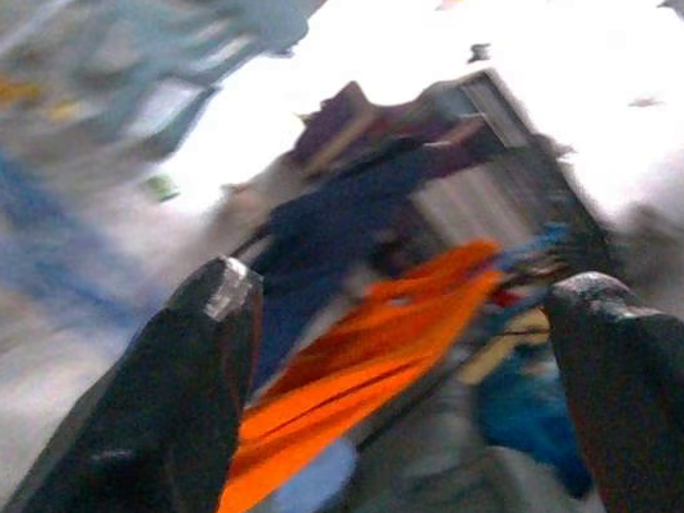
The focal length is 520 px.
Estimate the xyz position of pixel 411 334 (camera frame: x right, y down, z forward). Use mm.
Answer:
(86, 97, 633)

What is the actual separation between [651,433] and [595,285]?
31 mm

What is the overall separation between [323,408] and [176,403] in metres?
0.563

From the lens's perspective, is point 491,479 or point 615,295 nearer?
point 615,295

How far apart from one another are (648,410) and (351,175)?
23.87 inches

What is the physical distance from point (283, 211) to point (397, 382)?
0.287 metres

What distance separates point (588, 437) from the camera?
8.2cm

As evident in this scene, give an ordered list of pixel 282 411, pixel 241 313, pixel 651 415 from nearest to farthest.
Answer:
pixel 651 415 → pixel 241 313 → pixel 282 411

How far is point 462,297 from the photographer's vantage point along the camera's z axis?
628 millimetres

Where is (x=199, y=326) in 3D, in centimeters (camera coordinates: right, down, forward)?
(-2.1, 1.0, 7.5)

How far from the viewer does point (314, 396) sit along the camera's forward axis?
60.6cm

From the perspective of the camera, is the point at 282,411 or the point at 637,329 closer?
the point at 637,329

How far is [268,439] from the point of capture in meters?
0.628

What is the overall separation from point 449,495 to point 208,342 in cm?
99.7

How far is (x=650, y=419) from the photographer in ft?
0.216

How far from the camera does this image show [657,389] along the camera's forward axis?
0.213 feet

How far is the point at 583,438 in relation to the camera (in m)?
0.084

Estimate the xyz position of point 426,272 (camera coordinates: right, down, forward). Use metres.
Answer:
(0.120, 0.023, 0.728)

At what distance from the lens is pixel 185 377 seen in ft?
0.215

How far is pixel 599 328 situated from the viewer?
3.18 inches

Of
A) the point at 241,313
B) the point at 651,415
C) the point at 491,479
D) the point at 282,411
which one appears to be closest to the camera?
the point at 651,415

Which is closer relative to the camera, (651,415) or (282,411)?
(651,415)
